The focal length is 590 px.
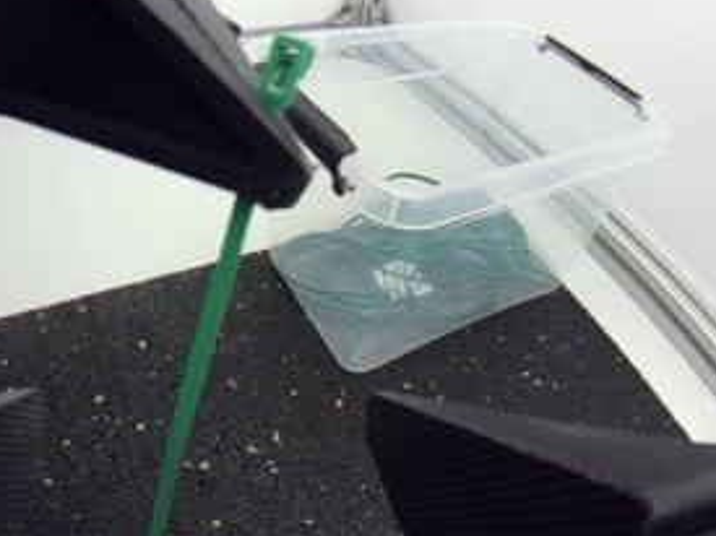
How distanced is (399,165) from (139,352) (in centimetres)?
27.5

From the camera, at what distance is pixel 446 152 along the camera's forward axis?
1.791 ft

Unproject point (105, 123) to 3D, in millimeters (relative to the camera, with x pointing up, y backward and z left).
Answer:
(31, -114, 52)

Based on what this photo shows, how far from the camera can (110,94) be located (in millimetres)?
113

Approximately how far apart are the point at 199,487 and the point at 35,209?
0.324m

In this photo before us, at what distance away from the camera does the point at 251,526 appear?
32.0 centimetres

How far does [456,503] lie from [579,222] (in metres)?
0.393

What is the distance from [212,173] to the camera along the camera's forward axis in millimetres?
114

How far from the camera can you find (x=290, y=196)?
0.116 metres

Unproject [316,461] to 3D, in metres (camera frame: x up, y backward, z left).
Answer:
(-0.122, -0.360, 0.023)

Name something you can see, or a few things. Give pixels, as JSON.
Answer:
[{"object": "black mat", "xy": [55, 386]}]

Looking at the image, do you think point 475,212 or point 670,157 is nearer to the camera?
point 475,212

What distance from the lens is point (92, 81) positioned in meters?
0.113

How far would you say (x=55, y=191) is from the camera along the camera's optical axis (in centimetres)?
51.4

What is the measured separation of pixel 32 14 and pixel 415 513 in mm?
124

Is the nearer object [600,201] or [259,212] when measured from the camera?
[600,201]

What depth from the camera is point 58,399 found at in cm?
35.0
